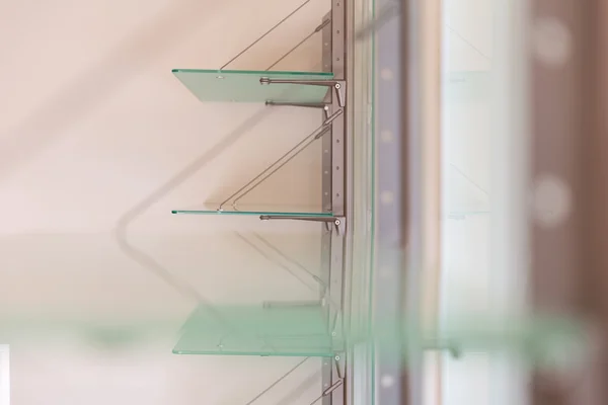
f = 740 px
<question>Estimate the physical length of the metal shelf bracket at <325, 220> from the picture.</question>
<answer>roughly 0.16 meters</answer>
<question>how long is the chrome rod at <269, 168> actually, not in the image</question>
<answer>roughly 0.32 meters</answer>
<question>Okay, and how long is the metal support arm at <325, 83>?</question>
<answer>roughly 0.16 meters</answer>
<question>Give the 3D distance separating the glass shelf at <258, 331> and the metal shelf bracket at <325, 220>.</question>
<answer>roughly 0.26 meters</answer>
